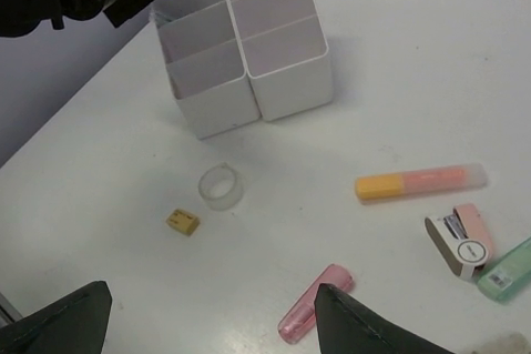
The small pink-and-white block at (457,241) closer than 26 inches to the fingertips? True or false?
true
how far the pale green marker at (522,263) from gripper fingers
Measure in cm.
About 31.9 centimetres from the pale green marker at (522,263).
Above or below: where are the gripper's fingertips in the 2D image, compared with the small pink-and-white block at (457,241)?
In the 2D image, the gripper's fingertips are below the small pink-and-white block at (457,241).
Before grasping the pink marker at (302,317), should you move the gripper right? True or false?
true
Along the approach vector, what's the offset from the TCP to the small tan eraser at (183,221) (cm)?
25.5 centimetres forward.
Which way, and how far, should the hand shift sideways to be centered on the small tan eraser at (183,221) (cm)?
It comes to 4.6 centimetres to the left.
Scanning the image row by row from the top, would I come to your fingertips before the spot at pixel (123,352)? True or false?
True.
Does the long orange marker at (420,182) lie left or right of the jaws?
Going by the photo, right.
